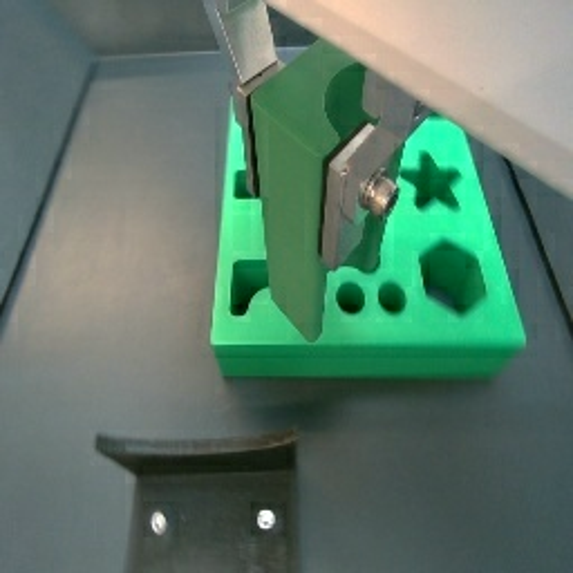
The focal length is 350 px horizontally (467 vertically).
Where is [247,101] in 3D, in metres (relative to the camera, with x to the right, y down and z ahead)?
(-0.012, -0.050, 0.126)

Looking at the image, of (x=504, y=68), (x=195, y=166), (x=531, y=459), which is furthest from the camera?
(x=195, y=166)

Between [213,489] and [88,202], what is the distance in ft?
0.880

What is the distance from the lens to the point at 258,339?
25.5cm

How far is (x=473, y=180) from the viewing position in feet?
1.024

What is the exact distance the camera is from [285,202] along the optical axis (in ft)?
0.447

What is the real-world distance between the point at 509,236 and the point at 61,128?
0.509 meters

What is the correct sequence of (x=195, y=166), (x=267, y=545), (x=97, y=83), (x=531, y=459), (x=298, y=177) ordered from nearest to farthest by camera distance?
(x=298, y=177)
(x=267, y=545)
(x=531, y=459)
(x=195, y=166)
(x=97, y=83)

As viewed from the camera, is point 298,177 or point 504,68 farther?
point 298,177

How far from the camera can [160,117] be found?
42.9cm

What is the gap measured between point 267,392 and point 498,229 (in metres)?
0.264

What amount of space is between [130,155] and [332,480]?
339 mm

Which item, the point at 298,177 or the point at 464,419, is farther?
the point at 464,419

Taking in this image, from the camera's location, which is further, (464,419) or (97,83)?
(97,83)

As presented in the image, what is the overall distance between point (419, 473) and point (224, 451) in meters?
0.149

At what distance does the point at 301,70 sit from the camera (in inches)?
4.96

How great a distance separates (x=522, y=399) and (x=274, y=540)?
8.49 inches

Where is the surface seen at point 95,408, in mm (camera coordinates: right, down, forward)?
(-152, 75, 285)

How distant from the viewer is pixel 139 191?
38.1 centimetres

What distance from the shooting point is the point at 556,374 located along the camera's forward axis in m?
0.290

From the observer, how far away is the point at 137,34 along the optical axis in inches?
18.41

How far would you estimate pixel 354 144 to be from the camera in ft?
0.352

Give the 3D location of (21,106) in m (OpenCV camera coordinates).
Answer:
(-0.289, -0.151, 0.387)
